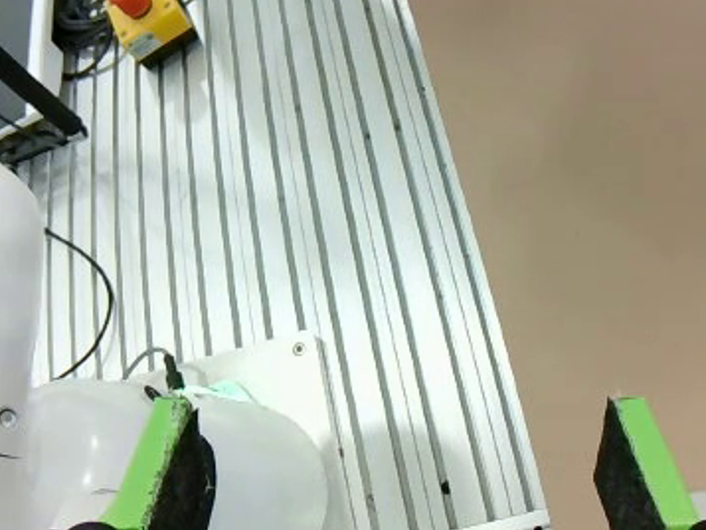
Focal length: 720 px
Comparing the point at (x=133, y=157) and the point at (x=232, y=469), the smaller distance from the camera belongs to the point at (x=232, y=469).
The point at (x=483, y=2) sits 0.479 meters from the camera.
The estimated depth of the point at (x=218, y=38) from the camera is 0.749 meters.
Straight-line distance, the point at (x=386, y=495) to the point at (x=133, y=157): 0.436 meters.
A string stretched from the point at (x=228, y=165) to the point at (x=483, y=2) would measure 0.310 meters.
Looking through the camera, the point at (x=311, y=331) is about 0.599 meters away.
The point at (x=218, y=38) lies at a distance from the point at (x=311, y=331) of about 0.357 meters.
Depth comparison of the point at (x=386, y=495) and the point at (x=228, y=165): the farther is the point at (x=228, y=165).
